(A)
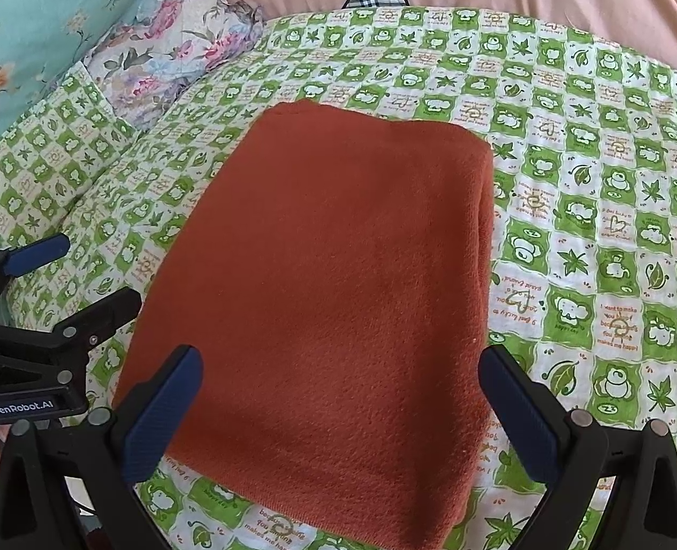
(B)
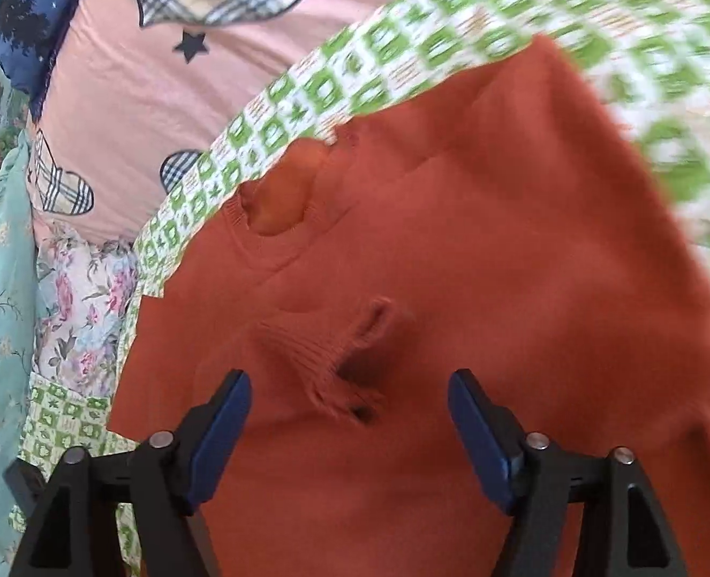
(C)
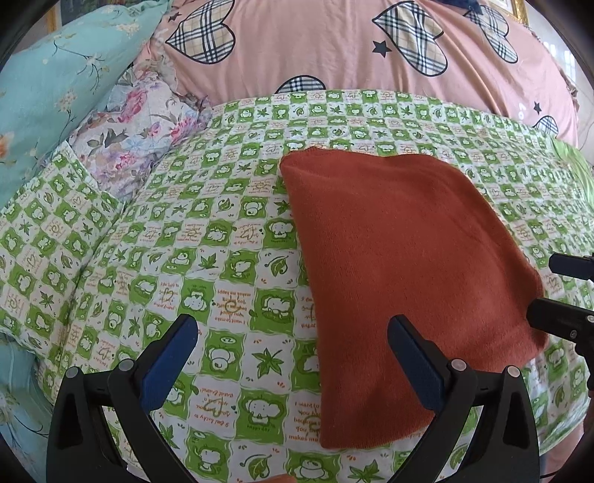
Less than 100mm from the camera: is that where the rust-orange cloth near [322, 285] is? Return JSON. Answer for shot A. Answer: {"estimate": false}
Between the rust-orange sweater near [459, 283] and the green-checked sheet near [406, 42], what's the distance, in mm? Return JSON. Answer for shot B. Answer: {"estimate_mm": 243}
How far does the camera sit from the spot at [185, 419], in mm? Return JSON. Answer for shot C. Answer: {"estimate_mm": 140}
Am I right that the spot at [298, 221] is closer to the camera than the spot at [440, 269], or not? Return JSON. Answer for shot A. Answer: {"estimate": false}
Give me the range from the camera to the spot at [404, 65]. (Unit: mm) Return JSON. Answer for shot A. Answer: {"estimate_mm": 353}
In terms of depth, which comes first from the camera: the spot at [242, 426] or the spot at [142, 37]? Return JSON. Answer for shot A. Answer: {"estimate": "spot at [242, 426]"}
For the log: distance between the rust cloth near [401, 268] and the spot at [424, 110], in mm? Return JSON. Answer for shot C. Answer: {"estimate_mm": 462}
